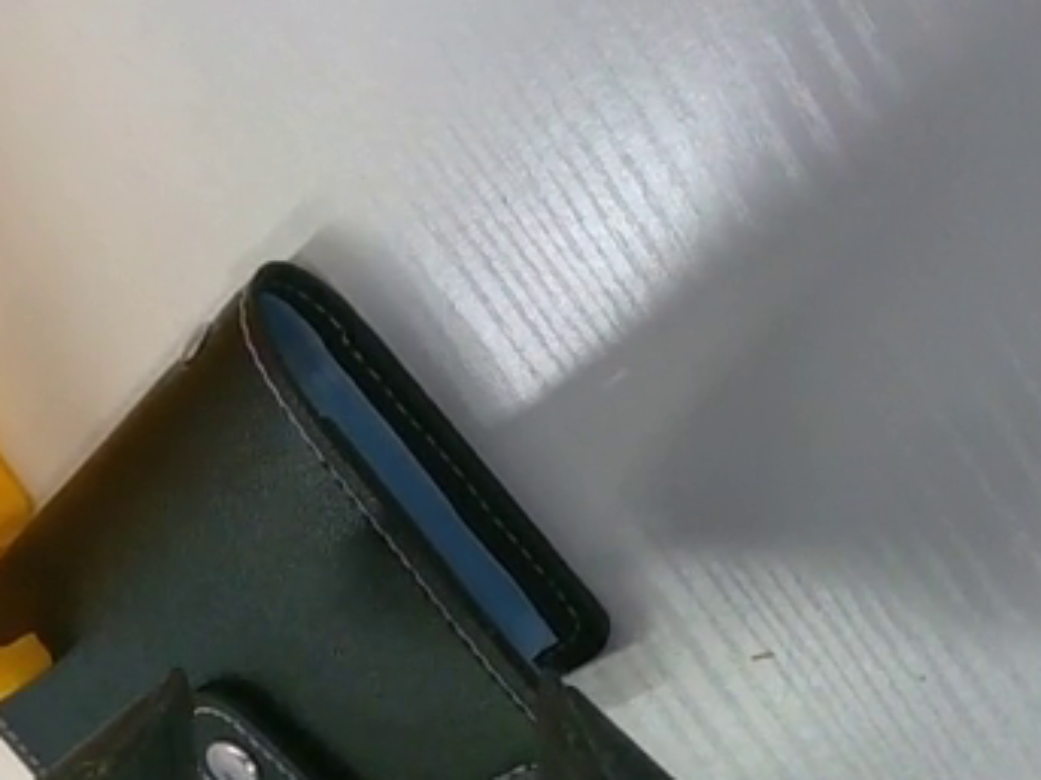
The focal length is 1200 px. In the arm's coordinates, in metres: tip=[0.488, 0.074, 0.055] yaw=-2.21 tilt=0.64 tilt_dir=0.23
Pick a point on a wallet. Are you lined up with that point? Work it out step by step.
Wallet: pixel (286, 532)
Going straight down, the gripper lands at: (430, 645)
Offset right in the image: about -0.022 m
Offset up in the image: about 0.012 m
Image right, in the arm's axes = (cos(yaw), sin(yaw)) = (cos(-2.21), sin(-2.21)) = (-0.597, -0.803)
Image up, in the arm's axes = (-sin(yaw), cos(yaw)) = (0.803, -0.597)
Move = offset right * image right + offset up * image up = -0.022 * (-0.597, -0.803) + 0.012 * (0.803, -0.597) = (0.023, 0.011) m
New position = tip + move = (0.488, 0.074) + (0.023, 0.011) = (0.511, 0.085) m
Distance to move = sqrt(0.023^2 + 0.011^2) = 0.025 m
Lined up (within 0.02 m)? 0.025 >= 0.02, so no
